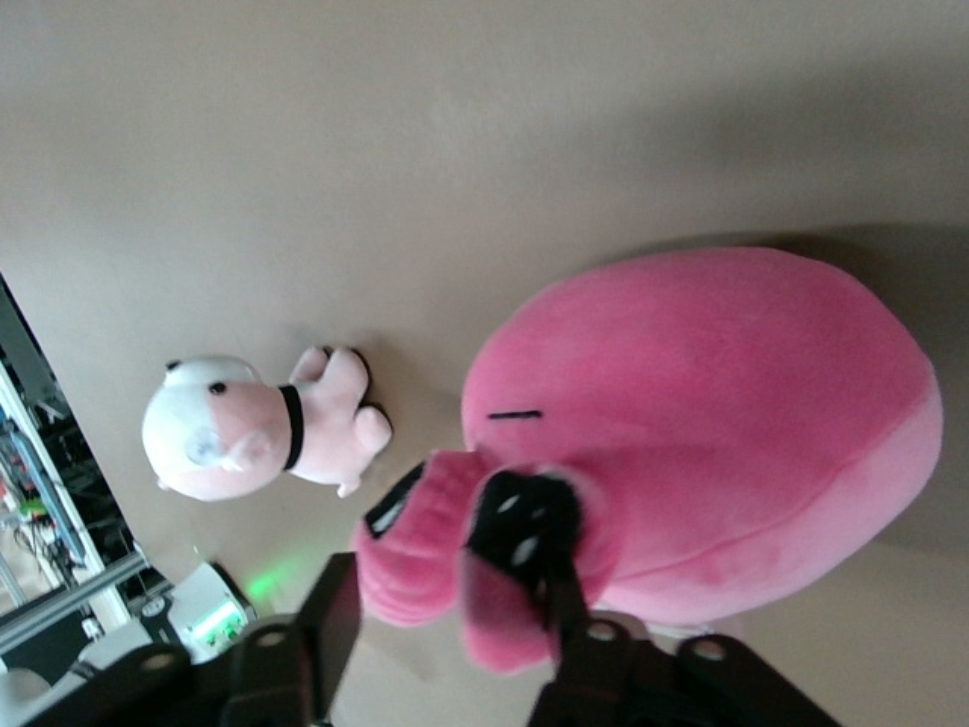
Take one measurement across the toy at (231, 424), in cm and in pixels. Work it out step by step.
True size ≈ 18.4 cm
Edge pixels: (142, 427), (386, 421)
Size in pixels = sqrt((386 - 142)^2 + (427 - 421)^2) = 244 px
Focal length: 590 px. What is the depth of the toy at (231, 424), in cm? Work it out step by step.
Distance = focal length * true size / size in pixels = 590 * 18.4 / 244 = 44.5 cm
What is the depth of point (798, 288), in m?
0.193
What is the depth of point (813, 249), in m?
0.251
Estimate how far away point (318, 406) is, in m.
0.480
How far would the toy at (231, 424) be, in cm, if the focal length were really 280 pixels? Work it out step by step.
Distance = focal length * true size / size in pixels = 280 * 18.4 / 244 = 21.1 cm
